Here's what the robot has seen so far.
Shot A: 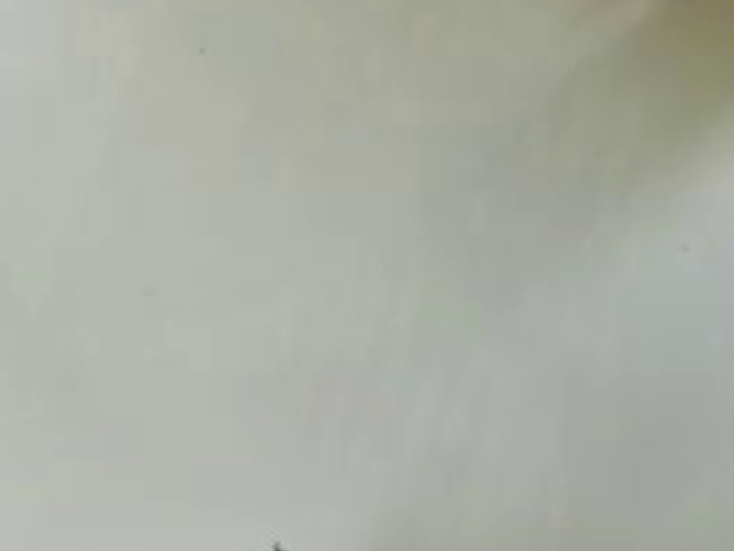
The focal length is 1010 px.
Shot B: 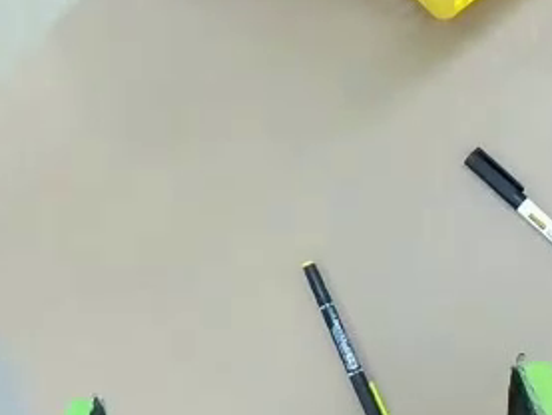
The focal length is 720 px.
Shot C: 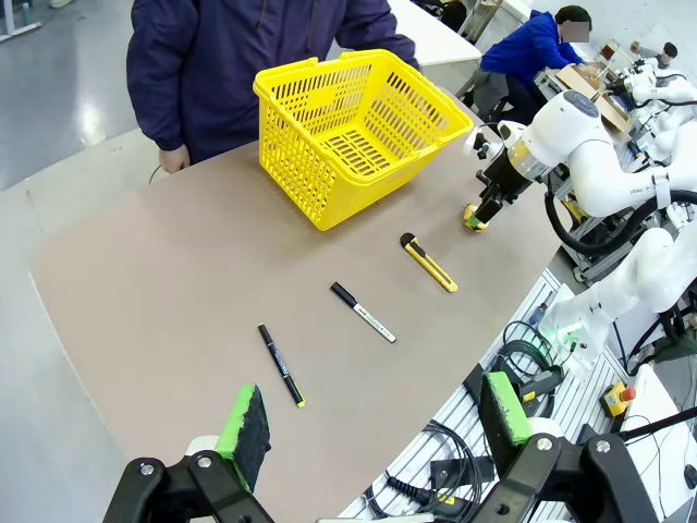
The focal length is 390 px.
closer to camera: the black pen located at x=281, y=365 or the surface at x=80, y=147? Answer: The black pen located at x=281, y=365
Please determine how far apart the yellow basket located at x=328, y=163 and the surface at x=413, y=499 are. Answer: 61.8 centimetres
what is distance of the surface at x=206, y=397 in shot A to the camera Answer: 27.7 centimetres
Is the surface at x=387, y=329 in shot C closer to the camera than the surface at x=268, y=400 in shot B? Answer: No
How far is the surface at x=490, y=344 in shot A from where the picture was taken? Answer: 25.4 centimetres
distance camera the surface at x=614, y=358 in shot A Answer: 24.4 centimetres
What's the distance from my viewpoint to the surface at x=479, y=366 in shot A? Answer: 25.4 centimetres
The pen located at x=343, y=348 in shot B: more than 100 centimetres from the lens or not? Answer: No
